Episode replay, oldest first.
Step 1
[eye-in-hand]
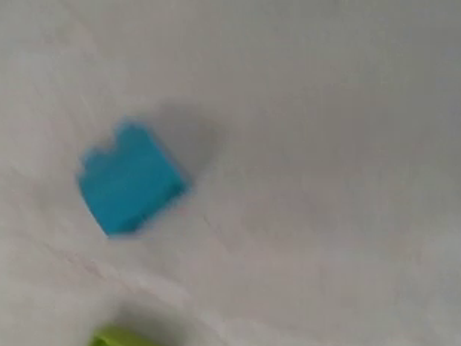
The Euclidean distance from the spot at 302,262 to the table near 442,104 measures 0.07 metres.
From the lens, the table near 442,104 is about 0.22 metres away.
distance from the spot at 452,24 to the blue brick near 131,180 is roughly 0.12 metres
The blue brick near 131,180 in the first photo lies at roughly 0.20 metres from the camera.
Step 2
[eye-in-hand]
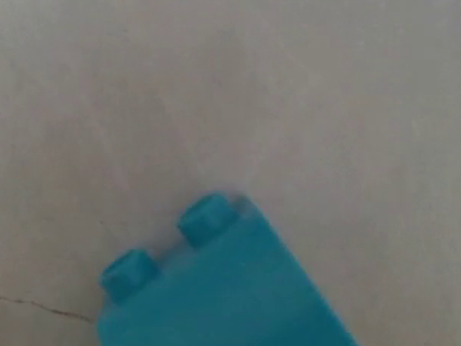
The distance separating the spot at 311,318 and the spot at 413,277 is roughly 0.04 metres.
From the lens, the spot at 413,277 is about 0.11 metres away.
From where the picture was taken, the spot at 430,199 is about 0.11 metres away.
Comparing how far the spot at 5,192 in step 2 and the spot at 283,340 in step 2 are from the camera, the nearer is the spot at 283,340 in step 2.
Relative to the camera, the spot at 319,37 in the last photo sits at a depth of 0.10 metres.
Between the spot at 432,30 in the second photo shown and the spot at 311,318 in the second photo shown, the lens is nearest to the spot at 311,318 in the second photo shown.
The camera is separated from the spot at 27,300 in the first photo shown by 0.22 metres.
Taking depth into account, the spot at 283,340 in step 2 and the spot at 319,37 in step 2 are 0.05 metres apart.
